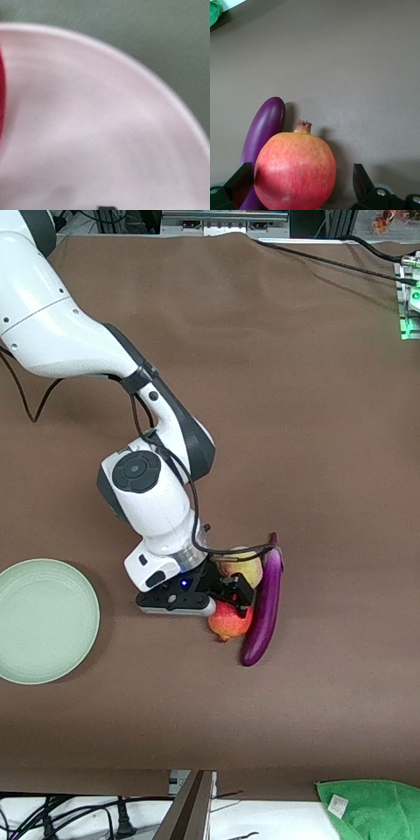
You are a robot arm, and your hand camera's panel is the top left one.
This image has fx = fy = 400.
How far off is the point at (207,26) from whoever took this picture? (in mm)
213 mm.

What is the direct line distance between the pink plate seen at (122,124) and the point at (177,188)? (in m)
0.039 m.

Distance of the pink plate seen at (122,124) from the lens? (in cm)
19.5 cm.

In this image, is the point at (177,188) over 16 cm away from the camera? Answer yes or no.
Yes.

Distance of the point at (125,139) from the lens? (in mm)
197 mm.

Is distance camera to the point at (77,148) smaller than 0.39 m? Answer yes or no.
Yes.

